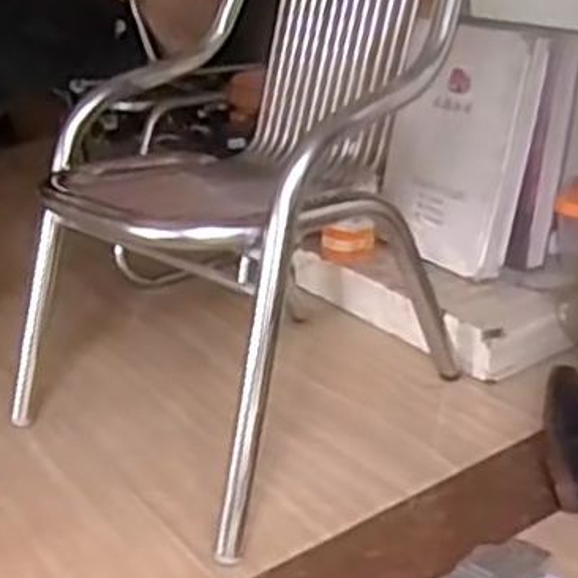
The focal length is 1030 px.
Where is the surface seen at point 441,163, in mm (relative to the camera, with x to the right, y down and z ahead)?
(261, -215, 1779)

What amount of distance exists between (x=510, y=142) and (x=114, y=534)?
0.864 meters

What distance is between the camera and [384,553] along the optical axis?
126.4cm

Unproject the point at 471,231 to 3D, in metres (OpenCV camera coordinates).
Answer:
(0.301, -0.095, 1.714)

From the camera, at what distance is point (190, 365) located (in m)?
1.668

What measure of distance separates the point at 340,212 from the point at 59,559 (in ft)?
1.886

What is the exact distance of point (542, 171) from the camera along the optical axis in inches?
66.91

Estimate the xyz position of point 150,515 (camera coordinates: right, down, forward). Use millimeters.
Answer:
(-181, 297, 1345)

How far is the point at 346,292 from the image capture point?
6.027 feet

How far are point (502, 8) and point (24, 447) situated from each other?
1.011 m

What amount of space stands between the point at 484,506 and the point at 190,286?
88.0 centimetres

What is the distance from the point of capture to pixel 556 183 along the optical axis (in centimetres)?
171.5

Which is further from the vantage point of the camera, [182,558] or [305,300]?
[305,300]

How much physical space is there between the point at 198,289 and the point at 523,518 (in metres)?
0.914

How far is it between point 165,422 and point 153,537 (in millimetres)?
245

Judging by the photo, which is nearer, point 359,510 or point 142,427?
point 359,510

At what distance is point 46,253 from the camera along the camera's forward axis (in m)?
1.556

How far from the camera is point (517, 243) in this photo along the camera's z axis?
5.612 ft

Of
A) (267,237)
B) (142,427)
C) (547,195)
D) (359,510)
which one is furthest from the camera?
(547,195)

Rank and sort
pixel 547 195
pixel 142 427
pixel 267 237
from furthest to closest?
1. pixel 547 195
2. pixel 142 427
3. pixel 267 237

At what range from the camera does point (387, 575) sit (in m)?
1.226

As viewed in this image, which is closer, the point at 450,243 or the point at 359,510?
the point at 359,510

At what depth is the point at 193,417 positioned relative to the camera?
1.524m
